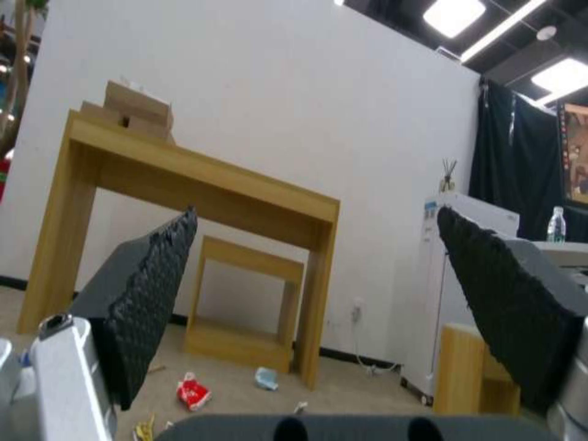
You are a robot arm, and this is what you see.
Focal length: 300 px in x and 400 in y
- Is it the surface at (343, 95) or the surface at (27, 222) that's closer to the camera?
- Going with the surface at (27, 222).
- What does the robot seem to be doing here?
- Possibly picking up floor litter
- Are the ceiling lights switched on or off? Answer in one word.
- On
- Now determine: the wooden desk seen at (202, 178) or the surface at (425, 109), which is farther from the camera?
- The surface at (425, 109) lies farther out.
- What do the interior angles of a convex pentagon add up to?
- 540 degrees
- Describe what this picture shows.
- A low view between two dark gripper fingers shows wooden furniture against a white wall, with crumpled wrappers on the floor and a white cabinet on the right.
